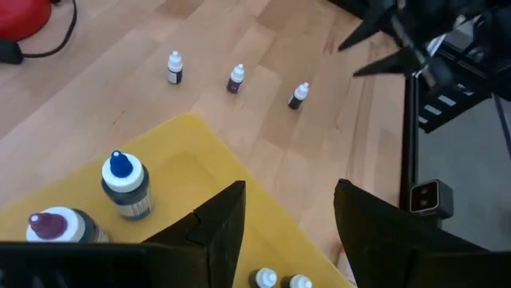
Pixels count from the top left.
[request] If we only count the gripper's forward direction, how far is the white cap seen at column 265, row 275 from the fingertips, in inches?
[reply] Approximately 4 in
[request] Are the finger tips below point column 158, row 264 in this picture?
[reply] No
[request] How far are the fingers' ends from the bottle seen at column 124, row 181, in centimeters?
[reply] Approximately 13 cm
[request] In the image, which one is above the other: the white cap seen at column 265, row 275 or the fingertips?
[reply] The fingertips
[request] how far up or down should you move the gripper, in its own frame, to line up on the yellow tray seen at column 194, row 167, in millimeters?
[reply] 74 mm down
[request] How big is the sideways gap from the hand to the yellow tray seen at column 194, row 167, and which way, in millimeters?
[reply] 87 mm left
